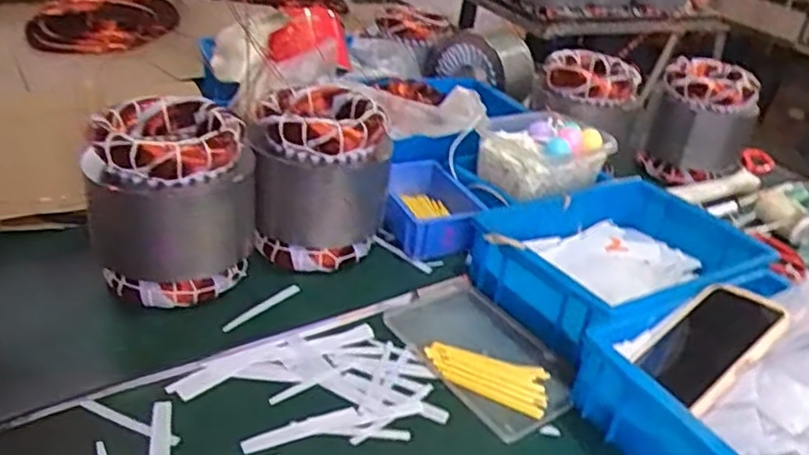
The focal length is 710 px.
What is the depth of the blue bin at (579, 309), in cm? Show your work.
Opposite edges: (470, 277), (776, 256)
Real span: about 33.0 cm
Span in the image = sqrt((776 - 470)^2 + (277 - 256)^2) = 307 px
Depth = focal length * real span / span in the image = 710 * 33.0 / 307 = 76.3 cm
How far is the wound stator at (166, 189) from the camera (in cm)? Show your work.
Opposite edges: (166, 96), (166, 308)
Real span: about 20.3 cm
Span in the image = 308 - 96 = 212 px
Depth = focal length * real span / span in the image = 710 * 20.3 / 212 = 68.0 cm
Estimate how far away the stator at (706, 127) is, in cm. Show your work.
Opposite edges: (713, 57), (671, 185)
Real span: about 20.6 cm
Span in the image = sqrt((713 - 671)^2 + (185 - 57)^2) = 135 px
Depth = focal length * real span / span in the image = 710 * 20.6 / 135 = 108.3 cm
